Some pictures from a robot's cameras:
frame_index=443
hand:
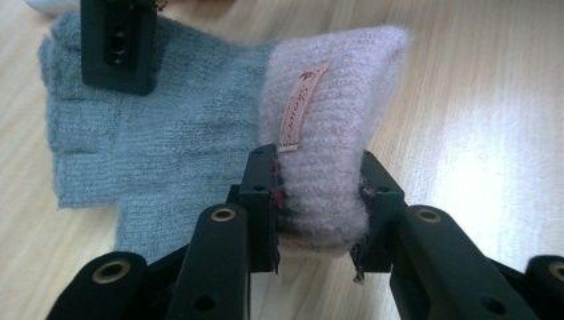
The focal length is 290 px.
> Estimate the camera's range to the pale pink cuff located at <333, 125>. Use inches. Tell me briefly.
Roughly 3.6 in.
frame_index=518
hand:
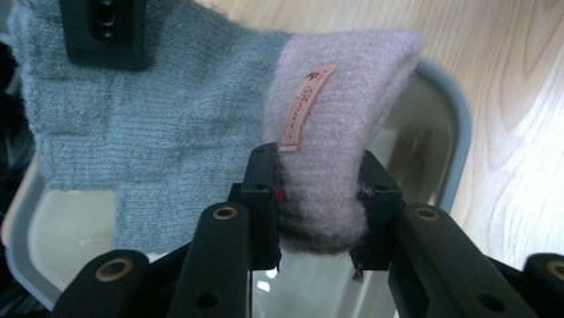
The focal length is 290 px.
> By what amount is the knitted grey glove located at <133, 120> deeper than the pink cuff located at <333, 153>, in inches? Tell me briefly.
Just about 0.8 in.
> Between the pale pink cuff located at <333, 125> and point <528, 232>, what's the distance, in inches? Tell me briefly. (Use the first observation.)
They're about 3.9 in apart.
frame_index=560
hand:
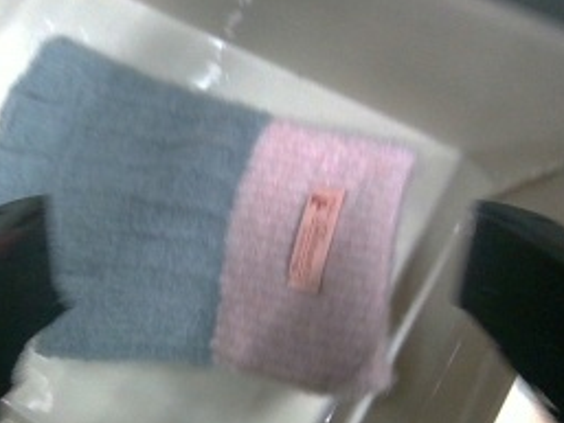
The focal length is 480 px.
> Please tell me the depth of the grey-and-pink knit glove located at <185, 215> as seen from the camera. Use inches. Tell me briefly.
I'd estimate 6.2 in.
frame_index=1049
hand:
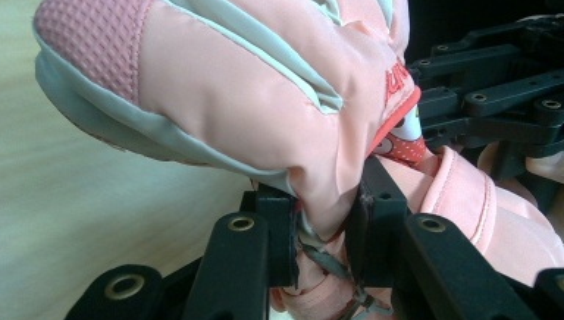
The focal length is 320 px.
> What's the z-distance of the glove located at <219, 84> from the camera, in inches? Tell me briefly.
Around 2.6 in.
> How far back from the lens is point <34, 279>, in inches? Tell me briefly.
It's about 6.7 in away.
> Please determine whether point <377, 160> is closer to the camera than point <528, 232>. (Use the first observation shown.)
Yes
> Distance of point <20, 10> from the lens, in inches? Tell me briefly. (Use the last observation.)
Roughly 9.8 in.
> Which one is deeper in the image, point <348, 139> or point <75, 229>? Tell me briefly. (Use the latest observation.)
I'd go with point <75, 229>.
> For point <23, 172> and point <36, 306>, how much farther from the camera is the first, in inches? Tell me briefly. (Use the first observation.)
1.5 in behind.
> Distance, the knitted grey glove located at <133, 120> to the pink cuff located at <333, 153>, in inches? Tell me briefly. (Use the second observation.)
About 3.0 in.
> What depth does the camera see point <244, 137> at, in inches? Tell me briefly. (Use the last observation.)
About 2.8 in.
